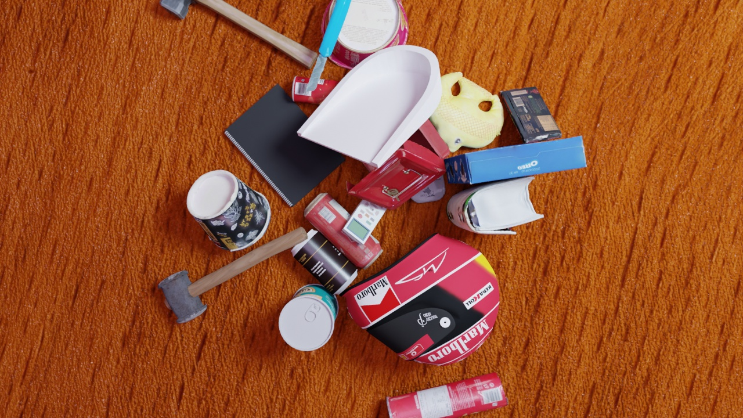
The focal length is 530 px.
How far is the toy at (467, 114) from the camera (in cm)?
106.4
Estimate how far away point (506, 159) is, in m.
0.947
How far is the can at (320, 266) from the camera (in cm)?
106.3
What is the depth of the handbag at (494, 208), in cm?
99.8
